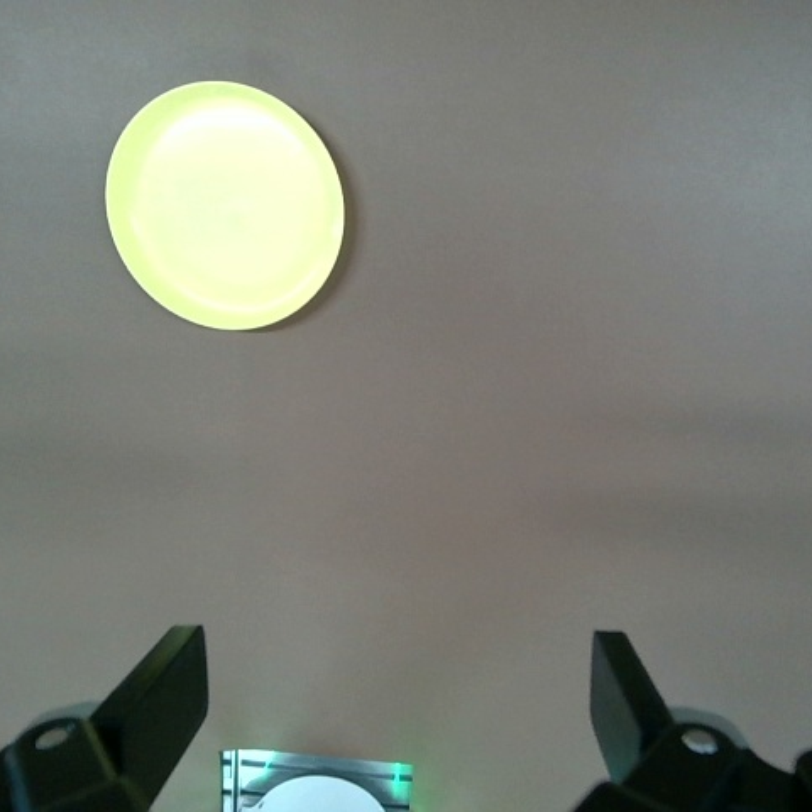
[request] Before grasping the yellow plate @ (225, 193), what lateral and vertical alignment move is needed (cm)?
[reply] Before approaching the yellow plate, the arm must first move 16.1 centimetres to the left and 18.7 centimetres up.
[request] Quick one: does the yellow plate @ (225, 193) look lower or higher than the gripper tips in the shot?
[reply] The yellow plate @ (225, 193) is higher in the shot.
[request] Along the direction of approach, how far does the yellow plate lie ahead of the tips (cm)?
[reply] The gripper's remaining advance to be level with the yellow plate is 37.3 centimetres.
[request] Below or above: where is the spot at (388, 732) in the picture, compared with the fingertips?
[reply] In the picture, the spot at (388, 732) is below the fingertips.
